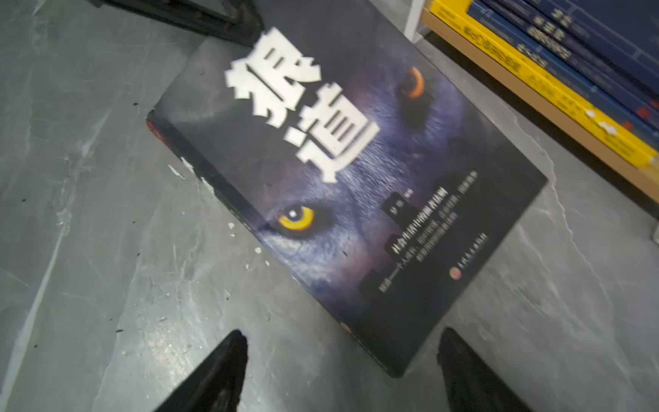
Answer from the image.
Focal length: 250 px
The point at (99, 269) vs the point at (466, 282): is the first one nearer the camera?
No.
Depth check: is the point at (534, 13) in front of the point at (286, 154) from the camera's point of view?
No.
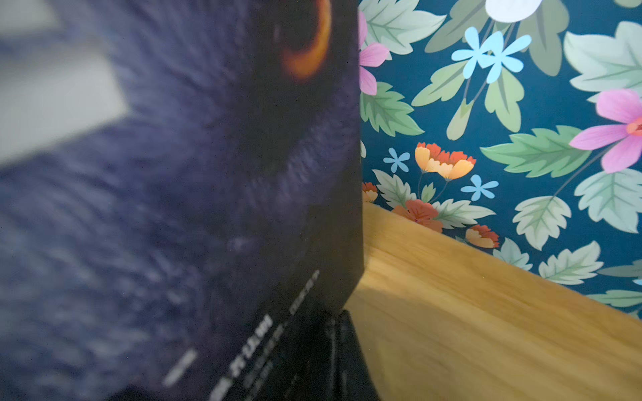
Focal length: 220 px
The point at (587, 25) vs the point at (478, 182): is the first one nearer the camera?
Yes.
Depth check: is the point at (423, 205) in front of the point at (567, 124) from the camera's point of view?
No.
